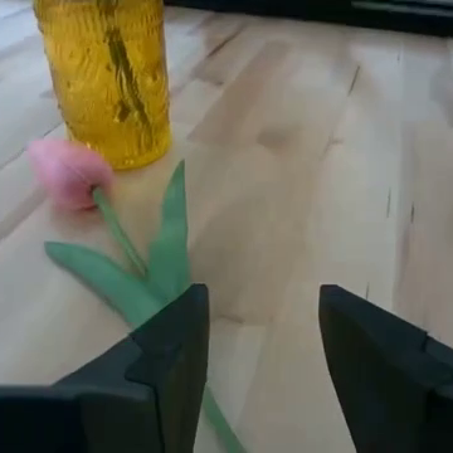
**Question:** Please estimate the fingertips' distance from the pink tulip at (71,170). Answer in inches. A rough figure will do.
**Answer:** The fingertips are 5 inches from the pink tulip at (71,170).

